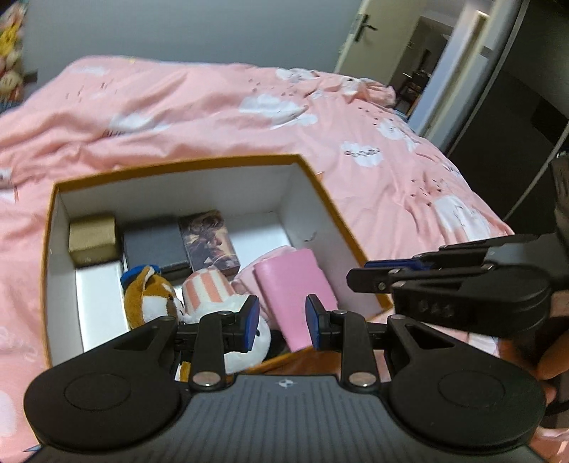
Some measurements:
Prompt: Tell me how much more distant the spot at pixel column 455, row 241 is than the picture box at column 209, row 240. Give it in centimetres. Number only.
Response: 7.0

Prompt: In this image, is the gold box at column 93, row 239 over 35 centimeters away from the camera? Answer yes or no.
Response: no

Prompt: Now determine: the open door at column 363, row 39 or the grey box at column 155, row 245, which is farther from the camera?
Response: open door

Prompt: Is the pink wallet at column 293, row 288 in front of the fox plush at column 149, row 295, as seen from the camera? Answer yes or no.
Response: no

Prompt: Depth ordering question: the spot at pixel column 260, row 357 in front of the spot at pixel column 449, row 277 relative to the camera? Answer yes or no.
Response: no

